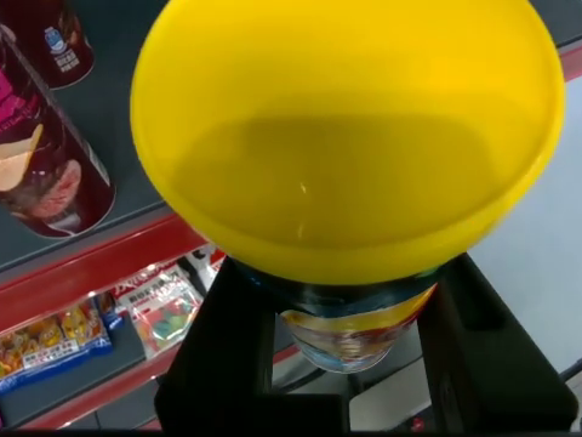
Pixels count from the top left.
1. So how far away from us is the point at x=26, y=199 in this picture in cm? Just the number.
23.1
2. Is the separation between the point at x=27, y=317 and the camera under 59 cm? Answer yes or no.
yes
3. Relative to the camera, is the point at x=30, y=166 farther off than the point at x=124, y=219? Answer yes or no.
no
